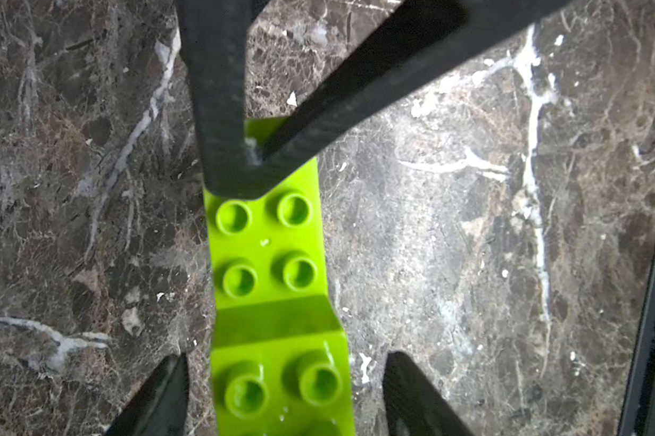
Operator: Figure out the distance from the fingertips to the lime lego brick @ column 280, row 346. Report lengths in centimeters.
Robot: About 1.6 centimeters from the lime lego brick @ column 280, row 346.
